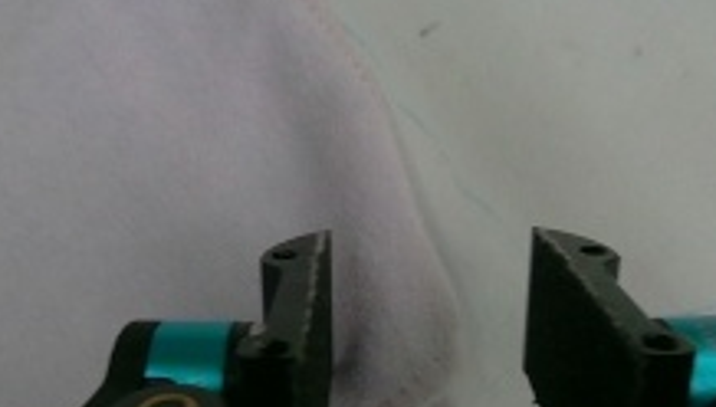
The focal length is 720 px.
the surface at <477, 336> depth from viewpoint	12.5 cm
the surface at <195, 159> camera depth	13.1 cm
the surface at <129, 293> z-depth	12.5 cm
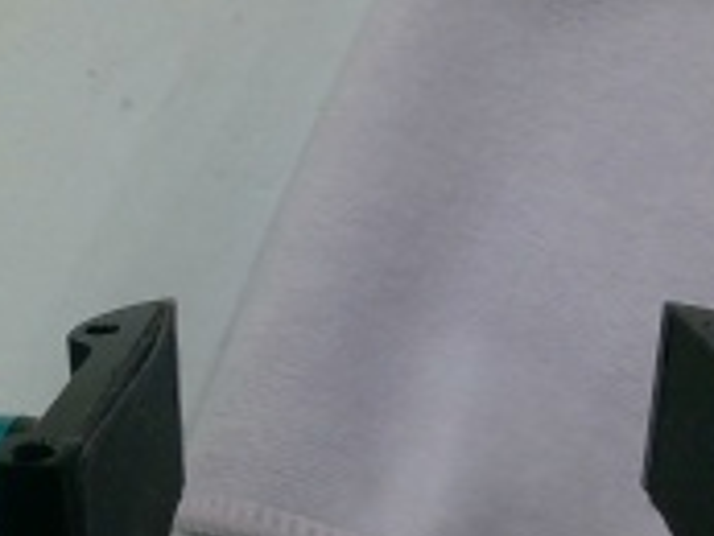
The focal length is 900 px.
the surface at <460, 158> depth from viewpoint	18.7 cm
the surface at <567, 344> camera depth	17.4 cm
the surface at <588, 51> z-depth	19.7 cm
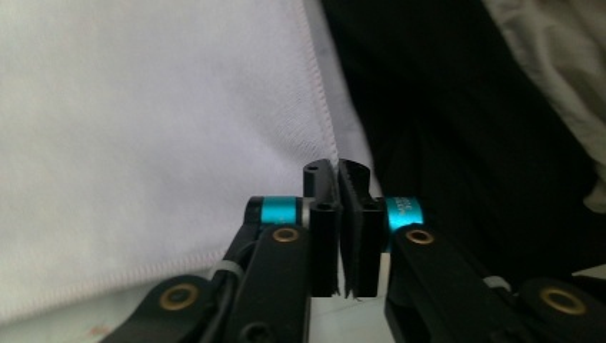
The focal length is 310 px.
the surface at <53, 269> depth from viewpoint	15.6 cm
the surface at <330, 302> camera depth	16.4 cm
the surface at <207, 109> z-depth	17.4 cm
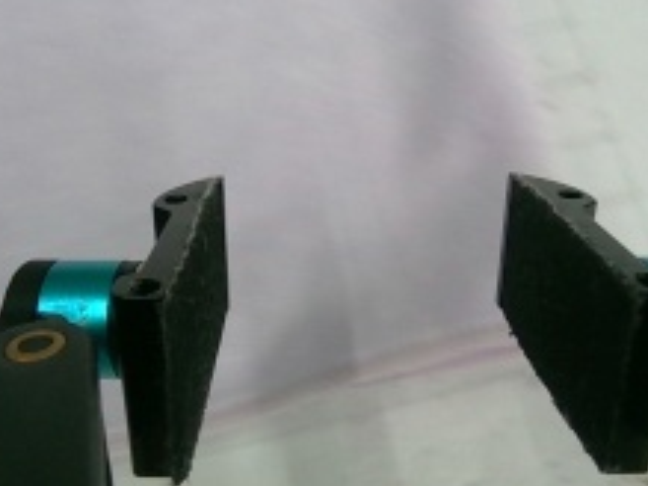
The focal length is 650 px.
the surface at <504, 188> depth from viewpoint	18.6 cm
the surface at <279, 271> camera depth	17.6 cm
the surface at <442, 297> z-depth	17.9 cm
